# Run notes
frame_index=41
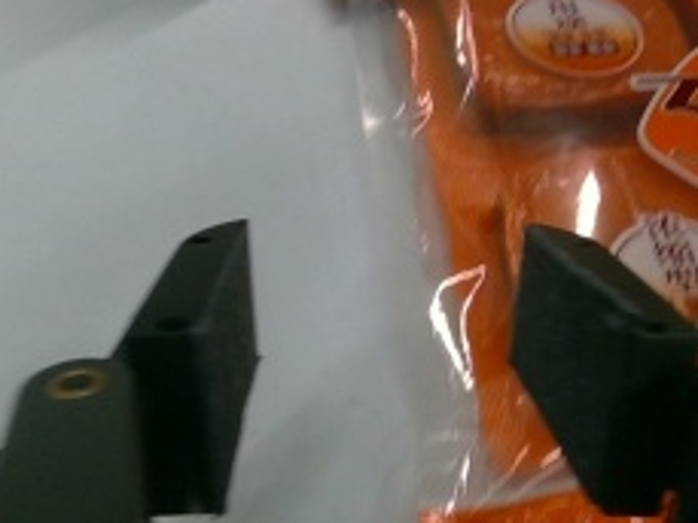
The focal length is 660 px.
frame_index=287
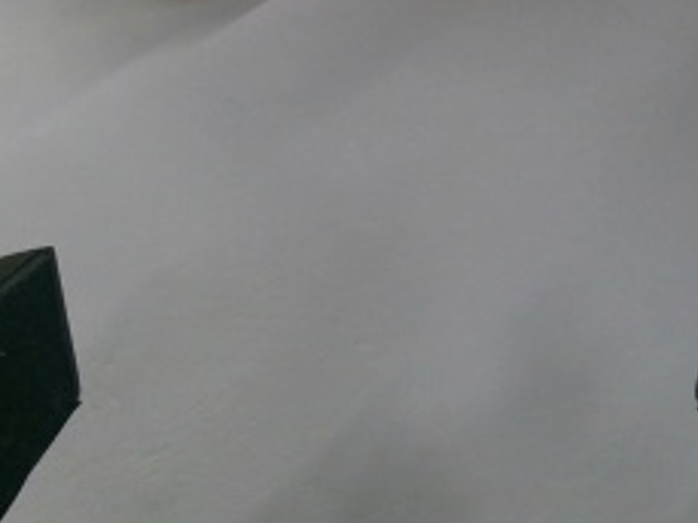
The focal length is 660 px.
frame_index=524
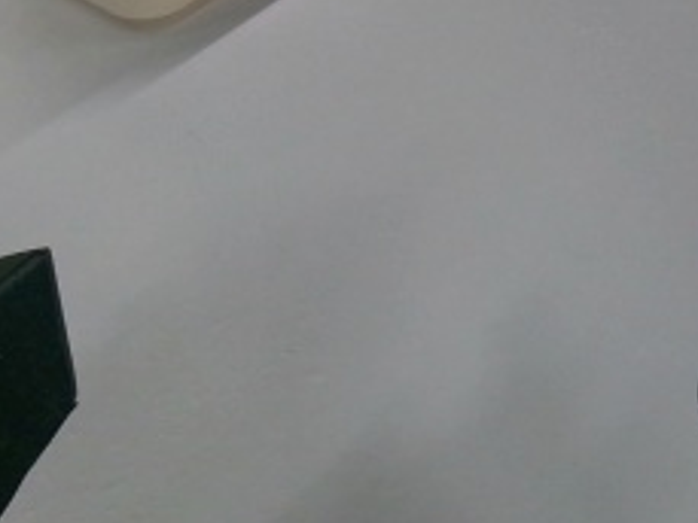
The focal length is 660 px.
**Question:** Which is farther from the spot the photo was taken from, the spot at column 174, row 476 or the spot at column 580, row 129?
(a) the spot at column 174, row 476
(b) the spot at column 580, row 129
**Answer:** (b) the spot at column 580, row 129

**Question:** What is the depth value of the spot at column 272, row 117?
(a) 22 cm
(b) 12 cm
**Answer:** (a) 22 cm

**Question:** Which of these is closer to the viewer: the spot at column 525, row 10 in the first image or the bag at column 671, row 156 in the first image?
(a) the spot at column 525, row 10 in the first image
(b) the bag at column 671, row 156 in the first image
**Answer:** (b) the bag at column 671, row 156 in the first image

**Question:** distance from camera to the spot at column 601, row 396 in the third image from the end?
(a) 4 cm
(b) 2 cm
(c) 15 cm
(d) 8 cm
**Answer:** (d) 8 cm

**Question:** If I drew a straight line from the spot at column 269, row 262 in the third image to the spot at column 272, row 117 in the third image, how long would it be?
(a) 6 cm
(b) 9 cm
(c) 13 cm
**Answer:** (a) 6 cm

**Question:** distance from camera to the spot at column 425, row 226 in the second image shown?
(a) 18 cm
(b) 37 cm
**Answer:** (a) 18 cm

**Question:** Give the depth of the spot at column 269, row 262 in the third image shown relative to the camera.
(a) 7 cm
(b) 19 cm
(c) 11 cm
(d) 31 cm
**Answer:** (b) 19 cm

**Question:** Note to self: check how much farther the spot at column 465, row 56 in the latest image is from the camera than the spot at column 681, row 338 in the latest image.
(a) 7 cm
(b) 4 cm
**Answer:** (a) 7 cm

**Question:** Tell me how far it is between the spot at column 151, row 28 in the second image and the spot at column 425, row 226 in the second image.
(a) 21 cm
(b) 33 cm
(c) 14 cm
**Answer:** (c) 14 cm

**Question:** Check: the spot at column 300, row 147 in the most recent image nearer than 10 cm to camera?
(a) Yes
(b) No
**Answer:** (b) No

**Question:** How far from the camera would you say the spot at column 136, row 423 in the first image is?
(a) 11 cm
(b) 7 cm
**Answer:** (b) 7 cm

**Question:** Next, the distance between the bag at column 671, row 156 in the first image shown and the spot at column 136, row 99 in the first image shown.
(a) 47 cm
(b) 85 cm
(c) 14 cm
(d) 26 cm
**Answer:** (c) 14 cm

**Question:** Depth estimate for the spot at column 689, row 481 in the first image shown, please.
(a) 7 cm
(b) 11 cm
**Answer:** (a) 7 cm

